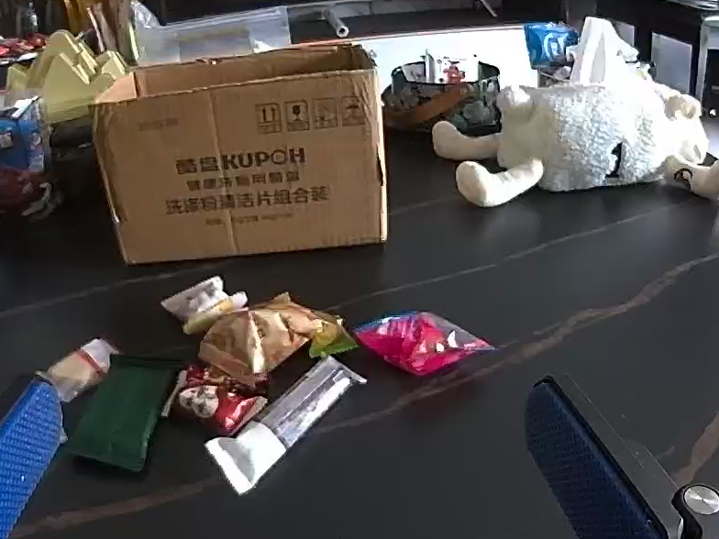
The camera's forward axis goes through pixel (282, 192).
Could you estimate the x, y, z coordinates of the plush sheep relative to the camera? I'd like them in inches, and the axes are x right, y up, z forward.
13.4, 3.2, 19.6

